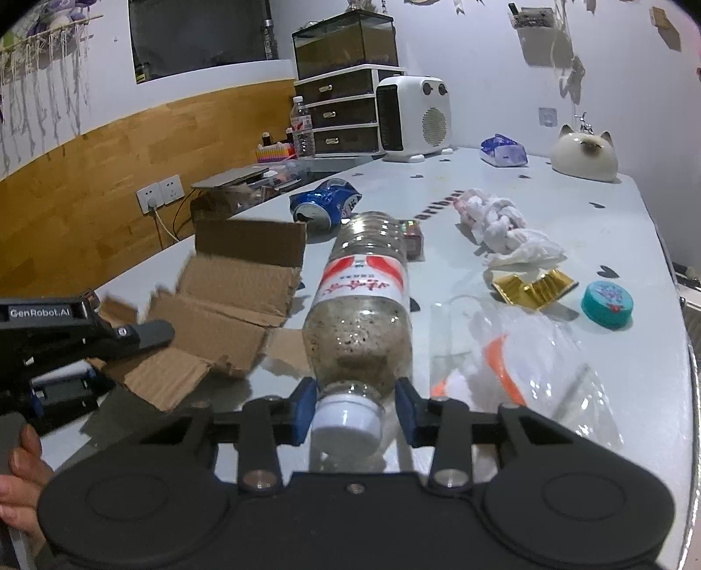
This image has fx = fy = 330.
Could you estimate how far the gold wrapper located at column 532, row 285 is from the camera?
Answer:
About 22.7 centimetres
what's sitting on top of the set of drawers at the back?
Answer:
a clear tank
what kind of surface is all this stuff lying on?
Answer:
it's all on a white tabletop.
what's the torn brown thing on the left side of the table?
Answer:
a piece of cardboard
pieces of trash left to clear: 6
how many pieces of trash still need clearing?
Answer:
6 pieces
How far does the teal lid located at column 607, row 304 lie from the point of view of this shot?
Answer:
About 20.2 centimetres
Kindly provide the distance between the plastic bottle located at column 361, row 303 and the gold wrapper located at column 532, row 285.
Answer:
About 16.3 centimetres
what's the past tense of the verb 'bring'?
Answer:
the past tense of 'bring' is 'brought'.
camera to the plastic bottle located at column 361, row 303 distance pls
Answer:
About 13.5 centimetres
